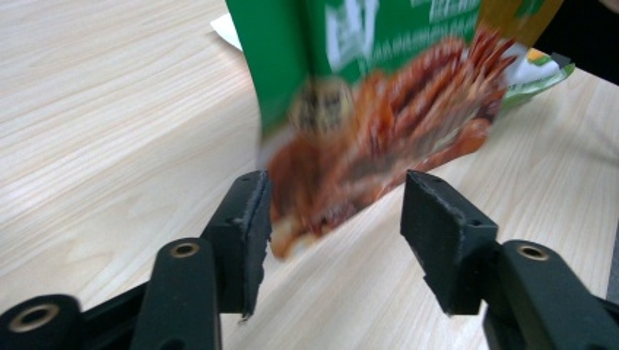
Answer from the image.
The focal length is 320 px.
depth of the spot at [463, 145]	23.6 centimeters.
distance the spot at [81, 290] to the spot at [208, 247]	14.0 centimeters.
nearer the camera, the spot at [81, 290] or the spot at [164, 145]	The spot at [81, 290].
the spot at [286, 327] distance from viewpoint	16.3 centimeters.
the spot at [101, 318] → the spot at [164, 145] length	18.0 centimeters.
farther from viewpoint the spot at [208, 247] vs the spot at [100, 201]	The spot at [100, 201].
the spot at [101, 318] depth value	6.0 centimeters.
